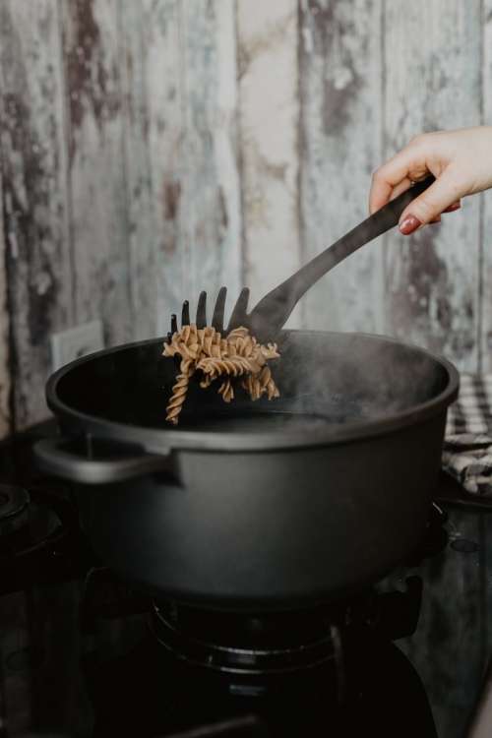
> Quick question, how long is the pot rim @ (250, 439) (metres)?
0.239 metres
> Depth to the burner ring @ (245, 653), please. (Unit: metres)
0.982 metres
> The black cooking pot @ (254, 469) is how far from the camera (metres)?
0.889 metres
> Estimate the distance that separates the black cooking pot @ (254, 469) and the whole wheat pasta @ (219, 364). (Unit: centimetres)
20.2 centimetres
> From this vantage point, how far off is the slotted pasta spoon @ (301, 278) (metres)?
1.147 metres
